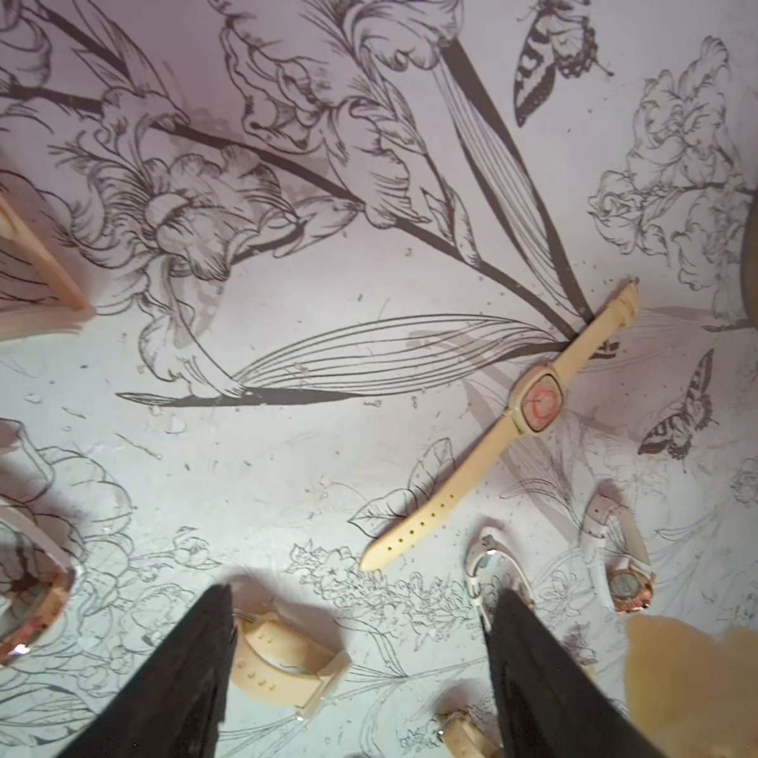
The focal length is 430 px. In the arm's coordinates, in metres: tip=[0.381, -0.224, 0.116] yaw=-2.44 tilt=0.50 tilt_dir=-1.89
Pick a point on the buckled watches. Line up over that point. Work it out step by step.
Buckled watches: pixel (30, 625)
Spot straight below the gripper: (264, 445)
Gap right in the picture ≈ -0.084 m
Gap up in the picture ≈ -0.035 m
Picture right, in the arm's axes = (cos(yaw), sin(yaw)) = (cos(-2.44), sin(-2.44)) = (-0.764, -0.645)
Picture up, in the arm's axes = (-sin(yaw), cos(yaw)) = (0.645, -0.764)
Move = gap right × picture right + gap up × picture up = -0.084 × (-0.764, -0.645) + (-0.035) × (0.645, -0.764) = (0.042, 0.081) m
Goal = tip + move = (0.381, -0.224) + (0.042, 0.081) = (0.423, -0.143) m
Length of the move = √(0.042² + 0.081²) = 0.091 m
Lined up already (within 0.02 m)? 0.091 ≥ 0.02, so no
